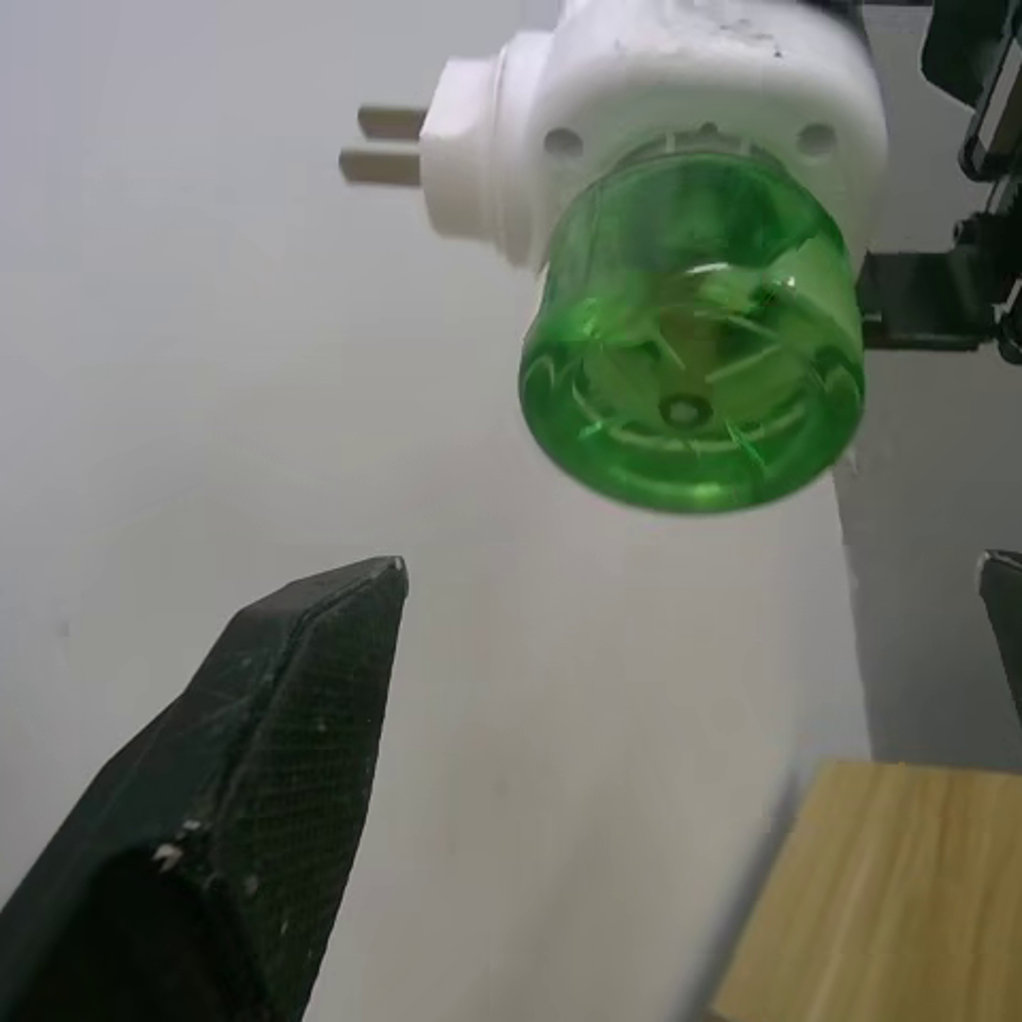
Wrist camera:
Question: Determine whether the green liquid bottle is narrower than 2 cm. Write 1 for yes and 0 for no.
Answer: 0

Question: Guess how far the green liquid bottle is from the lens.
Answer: 10.1 cm

